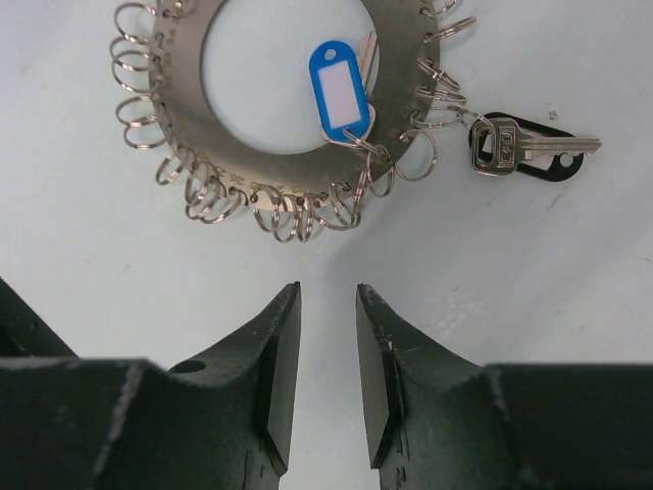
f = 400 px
If each half of the frame held a separate inventory, which half's inventory, right or left, would contain the small silver key near (515, 147)?
Right.
Say someone nudges the small silver key near (515, 147) straight toward the middle of the picture. Would it slide right or left?
Left.
